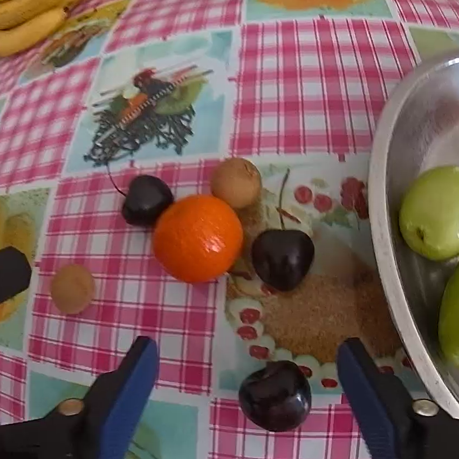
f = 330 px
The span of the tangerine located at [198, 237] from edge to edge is 3.9 cm.
